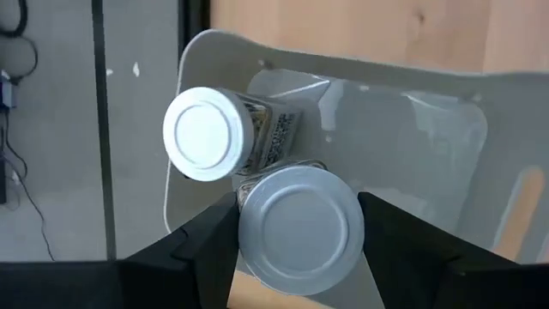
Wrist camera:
Which vertical direction in the image should the gripper move in to line up with the white-lidded jar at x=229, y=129?
Answer:
up
Say right or left: where are the gripper jaws relative to the white-lidded jar in the photo?
Answer:
right
Up or down: where is the lid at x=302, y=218 in the image relative to the white-lidded jar?
Answer:
down
